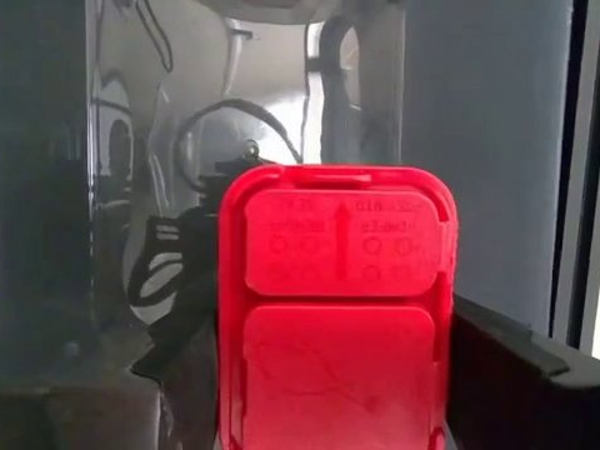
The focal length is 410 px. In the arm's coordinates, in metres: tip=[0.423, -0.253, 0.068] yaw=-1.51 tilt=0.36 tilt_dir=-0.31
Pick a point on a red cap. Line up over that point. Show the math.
Red cap: at (335, 314)
Going straight down, the gripper lands at: (324, 298)
Offset right in the picture ≈ -0.007 m (as if seen from straight overhead; perspective puts the point's pixel right of the landing spot)
Offset up in the picture ≈ 0.004 m
Picture right, in the arm's axes = (cos(yaw), sin(yaw)) = (cos(-1.51), sin(-1.51)) = (0.061, -0.998)
Picture up, in the arm's axes = (-sin(yaw), cos(yaw)) = (0.998, 0.061)
Move = offset right * picture right + offset up * picture up = -0.007 * (0.061, -0.998) + 0.004 * (0.998, 0.061) = (0.004, 0.007) m
Goal = tip + move = (0.423, -0.253) + (0.004, 0.007) = (0.427, -0.246) m
Distance to move = sqrt(0.004^2 + 0.007^2) = 0.008 m
Lined up to begin with (within 0.02 m)? 0.008 < 0.02, so yes
